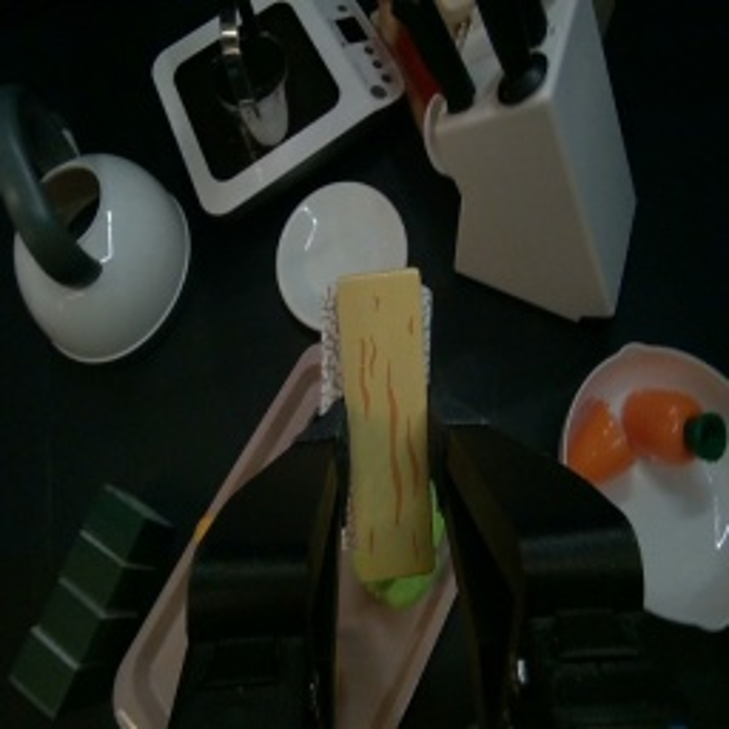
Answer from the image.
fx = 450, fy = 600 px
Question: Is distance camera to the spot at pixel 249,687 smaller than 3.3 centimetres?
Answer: no

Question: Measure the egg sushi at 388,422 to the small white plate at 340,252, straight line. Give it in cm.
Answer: About 22.5 centimetres, straight-line.

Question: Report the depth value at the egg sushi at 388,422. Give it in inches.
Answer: 5.1 inches from the camera.

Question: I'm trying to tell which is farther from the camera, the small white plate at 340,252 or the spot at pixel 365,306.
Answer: The small white plate at 340,252 is further.

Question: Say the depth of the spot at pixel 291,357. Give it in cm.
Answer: 32.0 centimetres, roughly.

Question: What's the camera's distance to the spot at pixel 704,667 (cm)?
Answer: Maybe 23.8 centimetres.

